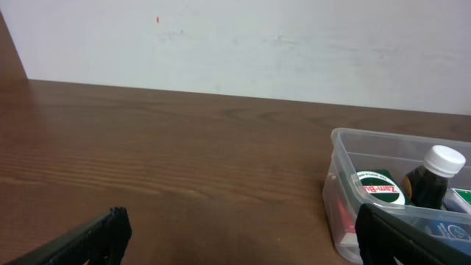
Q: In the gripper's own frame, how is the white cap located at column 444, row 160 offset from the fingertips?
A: right 206mm / down 56mm / forward 129mm
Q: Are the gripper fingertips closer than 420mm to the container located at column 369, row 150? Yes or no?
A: yes
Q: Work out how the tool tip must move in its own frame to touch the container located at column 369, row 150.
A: right 173mm / down 85mm / forward 199mm
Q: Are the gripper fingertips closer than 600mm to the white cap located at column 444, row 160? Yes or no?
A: yes
